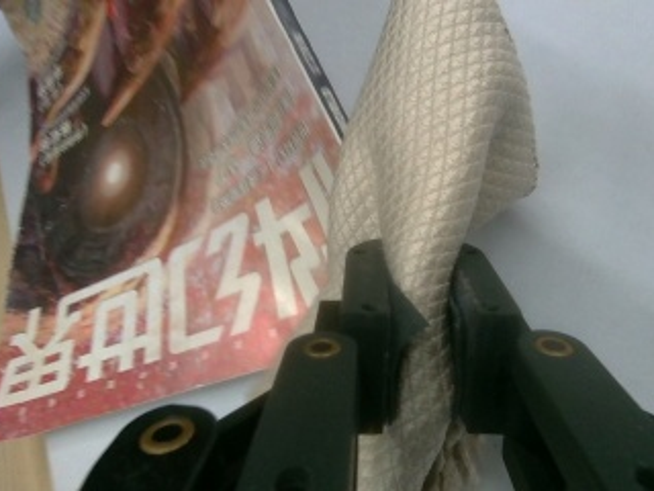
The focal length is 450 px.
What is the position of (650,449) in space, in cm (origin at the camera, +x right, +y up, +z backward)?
(3.5, -2.2, -4.5)

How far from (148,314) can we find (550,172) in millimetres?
148

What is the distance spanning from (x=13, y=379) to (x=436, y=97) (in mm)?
207

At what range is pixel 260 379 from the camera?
0.139 meters

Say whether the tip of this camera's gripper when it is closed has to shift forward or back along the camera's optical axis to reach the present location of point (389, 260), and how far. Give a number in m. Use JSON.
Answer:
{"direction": "back", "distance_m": 0.022}

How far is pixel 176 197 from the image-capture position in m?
0.181

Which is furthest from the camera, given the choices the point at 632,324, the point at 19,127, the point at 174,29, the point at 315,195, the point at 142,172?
the point at 19,127

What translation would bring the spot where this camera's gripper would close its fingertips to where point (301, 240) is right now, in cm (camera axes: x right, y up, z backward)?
(-2.7, 0.8, -3.3)

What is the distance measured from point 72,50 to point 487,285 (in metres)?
0.239

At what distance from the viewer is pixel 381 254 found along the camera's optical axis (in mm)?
90

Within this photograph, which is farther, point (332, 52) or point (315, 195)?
point (332, 52)

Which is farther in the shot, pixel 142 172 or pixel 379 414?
pixel 142 172

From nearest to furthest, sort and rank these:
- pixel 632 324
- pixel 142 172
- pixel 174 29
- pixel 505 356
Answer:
1. pixel 505 356
2. pixel 632 324
3. pixel 174 29
4. pixel 142 172

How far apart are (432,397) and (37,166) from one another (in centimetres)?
24.5

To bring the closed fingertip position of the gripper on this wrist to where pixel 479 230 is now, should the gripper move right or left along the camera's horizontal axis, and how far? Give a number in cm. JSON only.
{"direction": "right", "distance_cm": 2.4}

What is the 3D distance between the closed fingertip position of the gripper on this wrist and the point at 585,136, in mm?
66

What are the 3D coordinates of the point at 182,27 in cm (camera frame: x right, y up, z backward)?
(-5.3, 8.2, -17.1)

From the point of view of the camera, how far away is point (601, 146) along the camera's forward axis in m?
0.116

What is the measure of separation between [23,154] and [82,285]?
0.443ft

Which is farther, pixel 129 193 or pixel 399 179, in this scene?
pixel 129 193

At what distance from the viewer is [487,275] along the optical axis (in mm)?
81

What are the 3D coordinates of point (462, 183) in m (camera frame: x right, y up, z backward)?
(0.026, 0.012, -0.081)

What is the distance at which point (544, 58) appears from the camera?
0.135 meters

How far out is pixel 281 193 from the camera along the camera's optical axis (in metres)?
0.152

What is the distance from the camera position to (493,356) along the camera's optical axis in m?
0.071

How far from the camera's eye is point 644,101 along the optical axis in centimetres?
11.5

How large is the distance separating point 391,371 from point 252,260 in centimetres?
8.4
